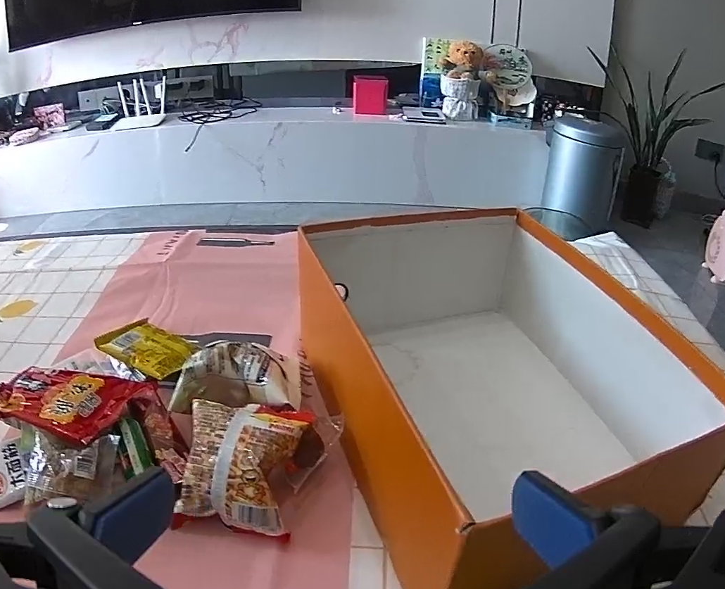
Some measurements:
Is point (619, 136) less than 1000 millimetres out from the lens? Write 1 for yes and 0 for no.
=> 0
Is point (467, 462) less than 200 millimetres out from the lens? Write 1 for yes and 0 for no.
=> 0
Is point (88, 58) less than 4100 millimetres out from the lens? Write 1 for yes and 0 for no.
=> 1
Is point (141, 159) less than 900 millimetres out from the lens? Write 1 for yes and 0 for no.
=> 0
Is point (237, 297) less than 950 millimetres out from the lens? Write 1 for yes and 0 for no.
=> 1
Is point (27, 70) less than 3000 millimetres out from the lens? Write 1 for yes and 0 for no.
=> 1
